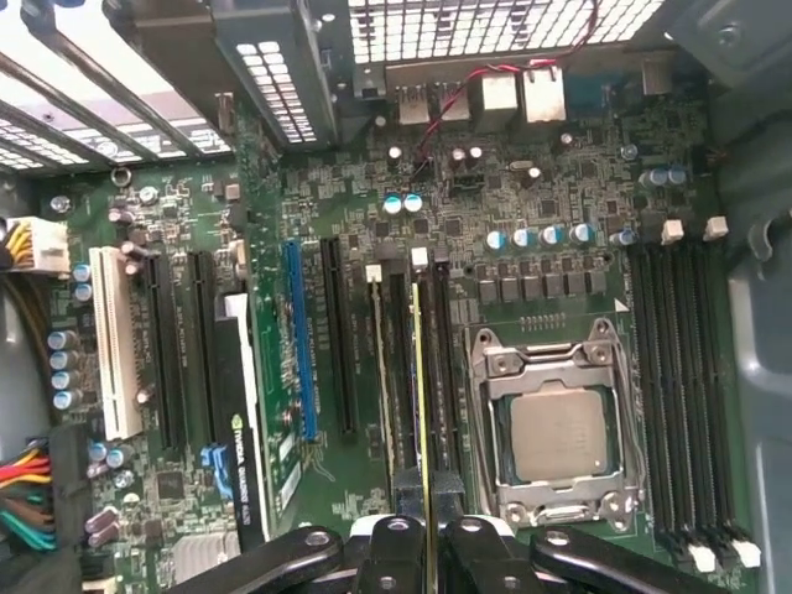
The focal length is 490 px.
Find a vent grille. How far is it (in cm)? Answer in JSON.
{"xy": [391, 30], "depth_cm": 17.1}
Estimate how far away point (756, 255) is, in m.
0.215
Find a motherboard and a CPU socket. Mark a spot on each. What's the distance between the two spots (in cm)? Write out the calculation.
Motherboard: pixel (515, 285), depth ≈ 22.7 cm
CPU socket: pixel (553, 426), depth ≈ 22.5 cm
Difference across the image ≈ 6.7 cm
Depth difference = 22.7 − 22.5 = 0.2 cm
Distance = √(difference across the image² + depth difference²) = √(6.7² + 0.2²) = 6.7 cm
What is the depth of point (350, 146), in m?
0.232
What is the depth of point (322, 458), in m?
0.230
